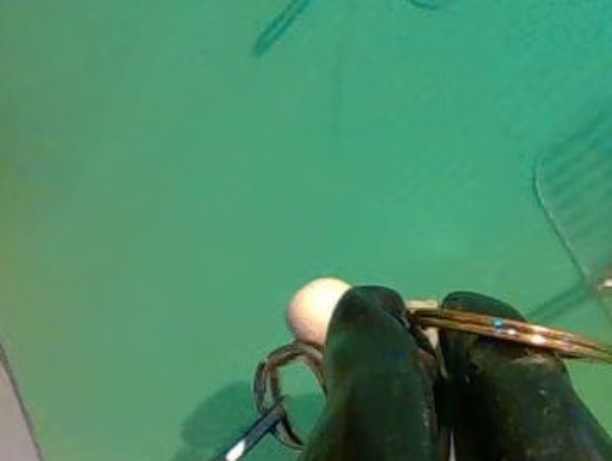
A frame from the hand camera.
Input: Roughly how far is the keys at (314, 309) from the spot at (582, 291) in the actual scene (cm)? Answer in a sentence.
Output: Going straight from the keys at (314, 309) to the spot at (582, 291) covers 5.8 cm.
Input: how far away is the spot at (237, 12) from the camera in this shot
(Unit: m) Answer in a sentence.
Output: The spot at (237, 12) has a depth from the camera of 0.208 m.
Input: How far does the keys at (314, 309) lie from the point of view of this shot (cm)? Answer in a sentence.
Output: The distance from the camera to the keys at (314, 309) is 12.7 cm.
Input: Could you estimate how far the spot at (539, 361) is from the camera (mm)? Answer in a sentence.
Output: The camera sees the spot at (539, 361) at a depth of 74 mm.
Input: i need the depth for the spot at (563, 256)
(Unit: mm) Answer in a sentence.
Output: The spot at (563, 256) sits 142 mm from the camera.
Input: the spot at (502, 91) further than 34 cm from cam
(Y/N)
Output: N
